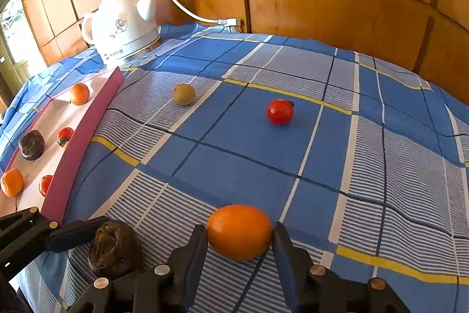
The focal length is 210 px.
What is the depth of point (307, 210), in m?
0.14
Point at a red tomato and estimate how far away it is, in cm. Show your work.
Position in the image: (280, 109)
Edge pixels: (266, 111), (293, 112)
Size in pixels = sqrt((293 - 266)**2 + (112 - 111)**2) = 27 px
True size ~ 2.6 cm
Depth = focal length * true size / size in pixels = 210 * 2.6 / 27 = 20.2 cm
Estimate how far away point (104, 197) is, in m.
0.16
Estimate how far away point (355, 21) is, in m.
0.28
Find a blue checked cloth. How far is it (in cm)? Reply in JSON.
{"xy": [383, 177], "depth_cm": 15.4}
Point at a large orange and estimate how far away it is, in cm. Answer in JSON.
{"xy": [78, 91], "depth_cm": 24.5}
